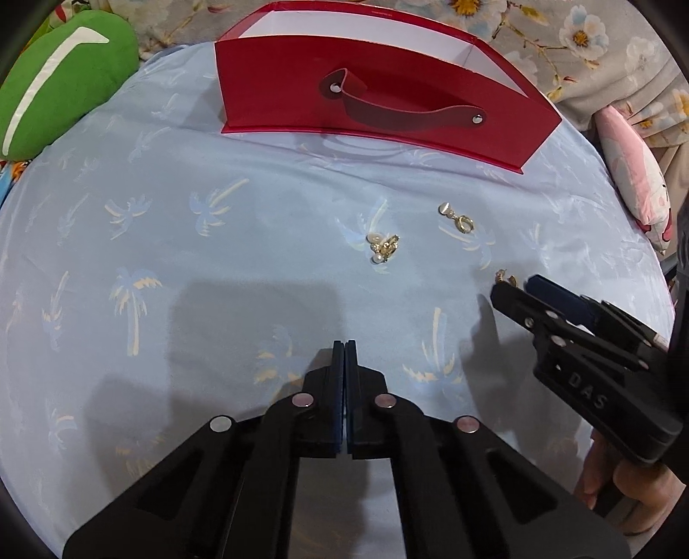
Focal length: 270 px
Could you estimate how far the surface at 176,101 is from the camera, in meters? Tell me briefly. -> The range from the camera to the surface at 176,101 is 0.220 meters.
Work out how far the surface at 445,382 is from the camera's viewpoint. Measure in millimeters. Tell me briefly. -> The depth of the surface at 445,382 is 131 millimeters.
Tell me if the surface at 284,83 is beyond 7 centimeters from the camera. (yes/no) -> Yes
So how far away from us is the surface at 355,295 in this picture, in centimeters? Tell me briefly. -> From where the picture was taken, the surface at 355,295 is about 14.6 centimeters away.
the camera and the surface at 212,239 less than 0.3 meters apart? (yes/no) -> Yes
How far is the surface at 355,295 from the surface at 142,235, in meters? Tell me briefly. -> The estimated distance from the surface at 142,235 to the surface at 355,295 is 0.149 meters.
